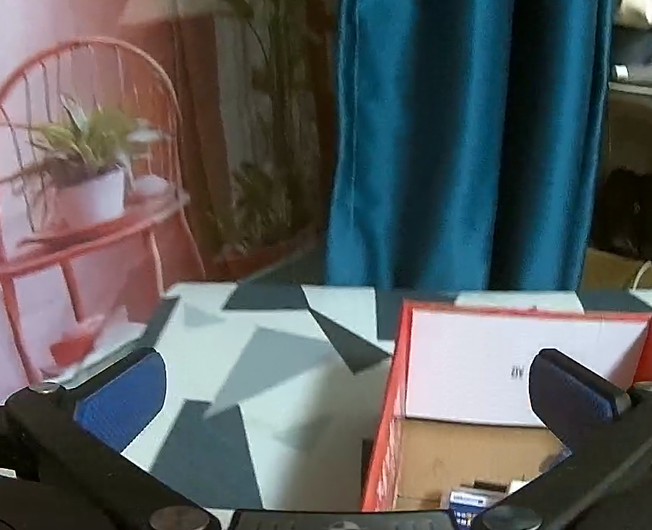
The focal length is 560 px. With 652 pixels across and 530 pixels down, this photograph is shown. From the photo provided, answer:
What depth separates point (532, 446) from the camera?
0.470m

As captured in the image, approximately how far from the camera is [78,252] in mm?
984

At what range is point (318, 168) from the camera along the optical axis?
1433 millimetres

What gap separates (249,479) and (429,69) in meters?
0.458

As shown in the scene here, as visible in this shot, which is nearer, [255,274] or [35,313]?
[35,313]

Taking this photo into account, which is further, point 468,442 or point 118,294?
point 118,294

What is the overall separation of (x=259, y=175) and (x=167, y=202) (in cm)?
25.9

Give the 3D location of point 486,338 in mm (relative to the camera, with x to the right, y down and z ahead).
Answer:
(137, 64, 466)

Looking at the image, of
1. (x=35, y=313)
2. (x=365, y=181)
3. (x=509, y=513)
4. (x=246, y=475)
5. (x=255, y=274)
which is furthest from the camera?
(x=255, y=274)

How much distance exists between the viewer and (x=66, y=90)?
2.847ft

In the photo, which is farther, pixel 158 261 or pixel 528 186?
pixel 158 261

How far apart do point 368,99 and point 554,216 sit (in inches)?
12.01

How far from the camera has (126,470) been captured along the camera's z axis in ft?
0.242

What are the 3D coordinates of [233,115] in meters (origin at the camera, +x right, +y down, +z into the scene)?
(-0.204, -0.322, 1.183)

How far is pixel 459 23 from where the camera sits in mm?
547

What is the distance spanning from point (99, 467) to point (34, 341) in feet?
3.370

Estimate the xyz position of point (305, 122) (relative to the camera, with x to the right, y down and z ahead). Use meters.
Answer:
(-0.052, -0.351, 1.361)

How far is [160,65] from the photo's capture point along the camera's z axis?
1000mm

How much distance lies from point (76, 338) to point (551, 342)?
897 mm

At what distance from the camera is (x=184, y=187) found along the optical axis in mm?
1139

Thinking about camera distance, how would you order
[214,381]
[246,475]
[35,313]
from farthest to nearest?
1. [35,313]
2. [214,381]
3. [246,475]

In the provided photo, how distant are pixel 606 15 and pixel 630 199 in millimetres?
521

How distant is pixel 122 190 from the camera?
1.022m
